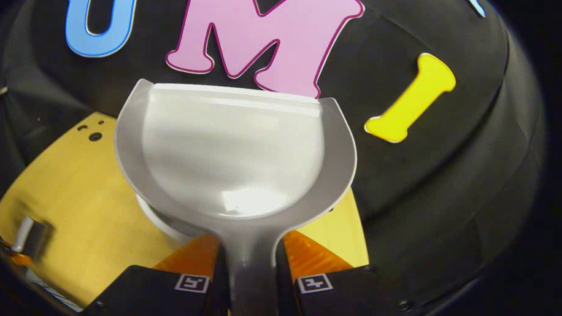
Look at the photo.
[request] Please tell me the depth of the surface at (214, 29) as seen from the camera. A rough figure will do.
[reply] About 25 centimetres from the camera.
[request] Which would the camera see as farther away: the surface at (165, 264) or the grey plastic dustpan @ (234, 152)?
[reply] The grey plastic dustpan @ (234, 152), I'd say.
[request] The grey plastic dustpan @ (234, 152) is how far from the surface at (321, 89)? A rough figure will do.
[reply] About 26 centimetres apart.
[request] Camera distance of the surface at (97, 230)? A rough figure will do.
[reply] 27 centimetres from the camera.
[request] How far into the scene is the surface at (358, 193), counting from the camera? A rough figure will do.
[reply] I'd say 68 centimetres.
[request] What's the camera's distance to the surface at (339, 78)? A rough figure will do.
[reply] The depth is 33 centimetres.
